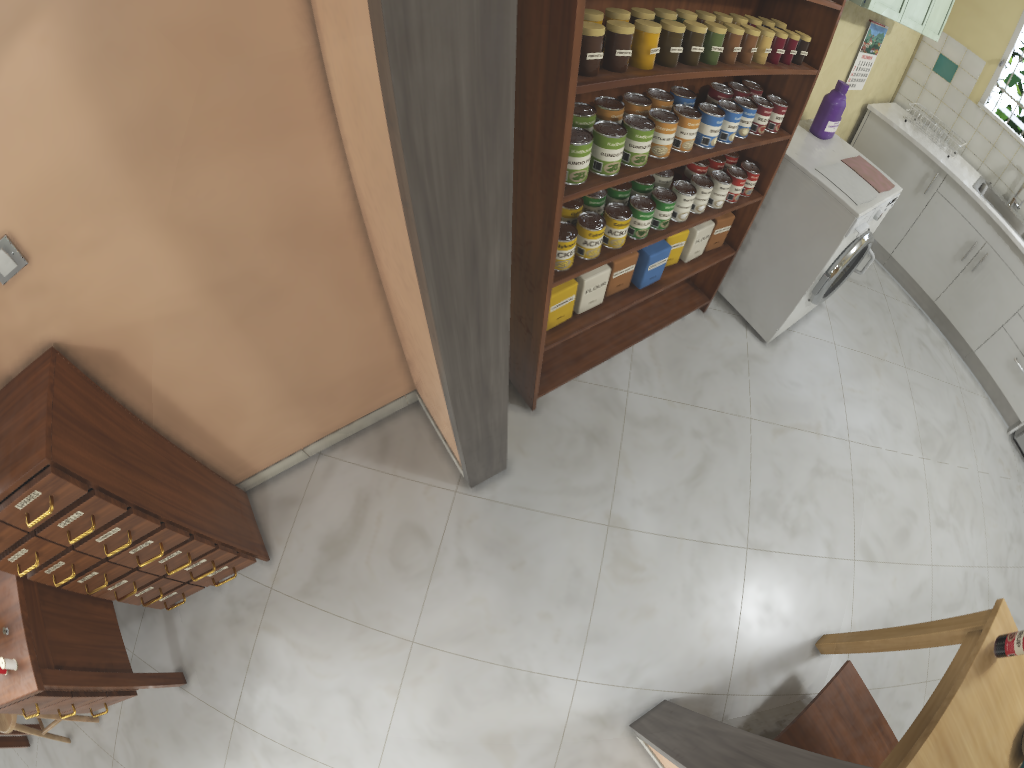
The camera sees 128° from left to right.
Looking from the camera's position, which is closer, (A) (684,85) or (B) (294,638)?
(A) (684,85)

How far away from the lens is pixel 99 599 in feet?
3.328

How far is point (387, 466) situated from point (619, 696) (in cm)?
117.1

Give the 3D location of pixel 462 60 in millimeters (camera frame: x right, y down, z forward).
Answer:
(-54, -352, 411)

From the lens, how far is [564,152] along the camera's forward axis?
801mm

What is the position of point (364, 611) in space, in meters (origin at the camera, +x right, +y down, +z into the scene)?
(-0.505, 0.780, 1.381)

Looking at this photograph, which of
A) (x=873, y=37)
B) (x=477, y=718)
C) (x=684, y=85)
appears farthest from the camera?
(x=873, y=37)

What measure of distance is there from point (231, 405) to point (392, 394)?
0.614 metres

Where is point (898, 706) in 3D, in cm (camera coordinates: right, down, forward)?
(164.0, 136.9, 109.0)

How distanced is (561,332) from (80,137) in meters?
1.365

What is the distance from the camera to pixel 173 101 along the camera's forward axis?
1.741ft

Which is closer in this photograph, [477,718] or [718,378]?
[477,718]

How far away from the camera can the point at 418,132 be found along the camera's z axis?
46.1 cm

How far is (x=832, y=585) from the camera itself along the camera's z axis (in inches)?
55.08

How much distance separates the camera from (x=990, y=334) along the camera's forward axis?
1.673m

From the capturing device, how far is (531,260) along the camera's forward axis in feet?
3.777

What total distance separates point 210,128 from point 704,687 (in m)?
2.048

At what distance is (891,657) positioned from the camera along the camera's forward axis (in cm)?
120.9

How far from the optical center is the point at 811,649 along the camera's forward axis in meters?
1.280

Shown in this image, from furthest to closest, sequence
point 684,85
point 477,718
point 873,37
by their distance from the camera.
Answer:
point 873,37 > point 477,718 > point 684,85

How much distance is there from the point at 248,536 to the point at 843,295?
315.9 cm

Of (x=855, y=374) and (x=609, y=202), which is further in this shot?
(x=855, y=374)

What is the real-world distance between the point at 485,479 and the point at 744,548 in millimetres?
1018
